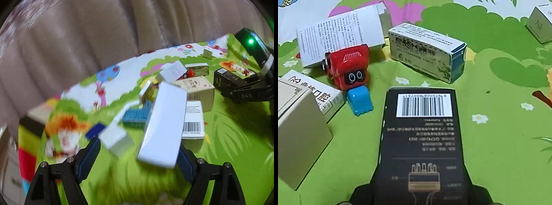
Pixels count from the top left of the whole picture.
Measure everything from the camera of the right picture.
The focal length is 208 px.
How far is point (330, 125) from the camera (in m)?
0.151
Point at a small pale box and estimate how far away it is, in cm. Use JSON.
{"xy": [545, 24], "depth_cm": 22.6}
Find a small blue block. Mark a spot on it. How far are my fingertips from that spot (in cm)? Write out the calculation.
Where the fingertips would meet: at (422, 174), depth ≈ 12.9 cm
Small blue block: at (360, 101), depth ≈ 15.5 cm
Forward = object depth - fingertip depth = 15.5 - 12.9 = 2.6 cm
Right of the fingertips ≈ -4.8 cm
Down from the fingertips ≈ -4.8 cm
Distance = sqrt(forward^2 + right^2 + down^2) = sqrt(2.6^2 + (-4.8)^2 + (-4.8)^2) = 7.3 cm
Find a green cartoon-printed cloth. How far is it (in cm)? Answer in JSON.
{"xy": [519, 142], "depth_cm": 14.3}
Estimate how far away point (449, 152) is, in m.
0.090
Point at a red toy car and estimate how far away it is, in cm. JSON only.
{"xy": [348, 68], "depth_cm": 14.7}
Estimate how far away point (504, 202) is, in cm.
11.3
